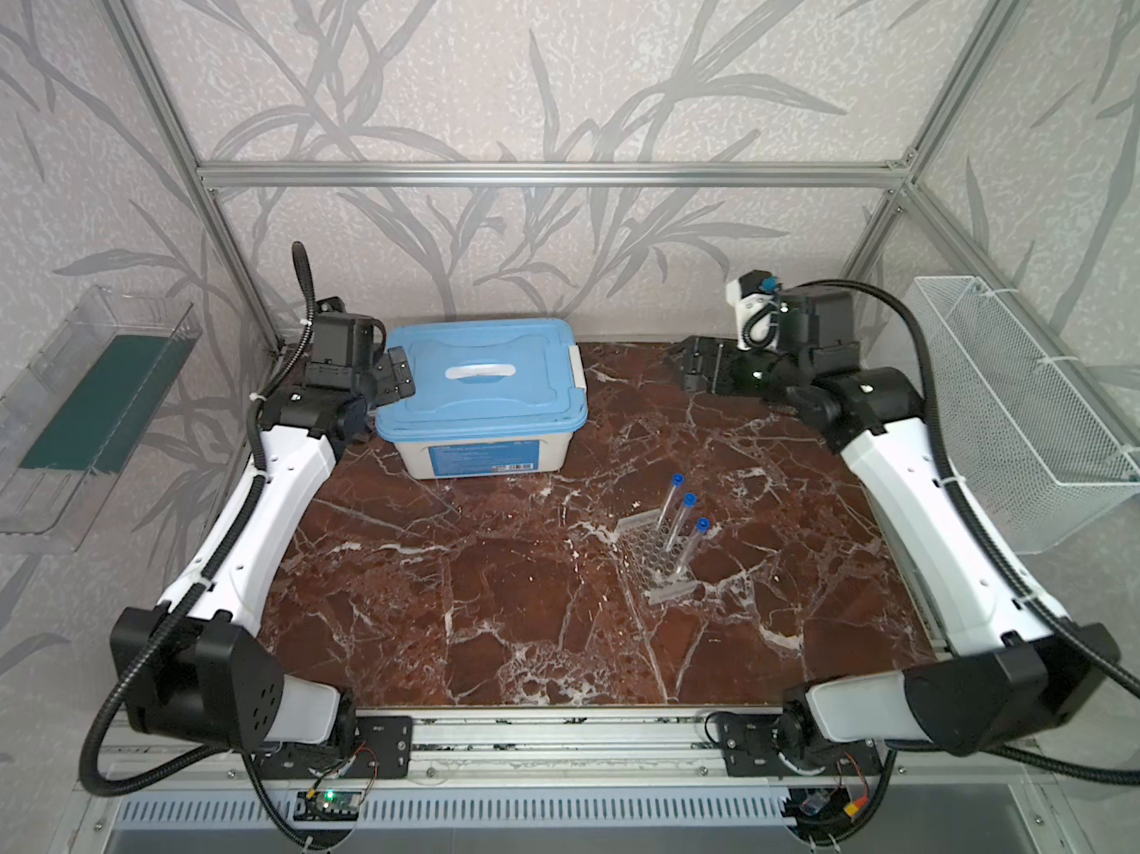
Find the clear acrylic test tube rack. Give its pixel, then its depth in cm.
(667, 575), 89.9 cm
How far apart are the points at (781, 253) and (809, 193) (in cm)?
12.9
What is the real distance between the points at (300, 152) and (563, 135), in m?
0.438
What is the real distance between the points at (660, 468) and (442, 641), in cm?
47.4
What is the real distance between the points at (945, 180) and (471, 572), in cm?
98.9
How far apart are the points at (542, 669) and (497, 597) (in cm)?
12.3
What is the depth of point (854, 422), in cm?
50.0
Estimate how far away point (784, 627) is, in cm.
85.8
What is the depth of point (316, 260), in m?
1.120
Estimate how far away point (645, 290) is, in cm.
119.1
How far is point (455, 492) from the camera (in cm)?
100.5
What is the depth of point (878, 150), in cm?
95.7
